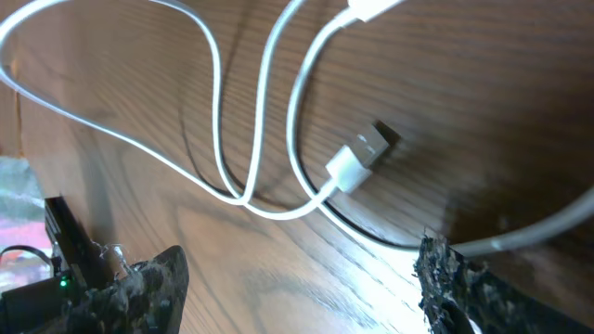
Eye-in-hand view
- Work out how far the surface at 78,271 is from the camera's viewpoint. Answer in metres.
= 0.353
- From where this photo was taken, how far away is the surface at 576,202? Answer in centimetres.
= 7.9
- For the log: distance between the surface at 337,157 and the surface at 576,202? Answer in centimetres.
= 7.3
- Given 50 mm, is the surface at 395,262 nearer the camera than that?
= no
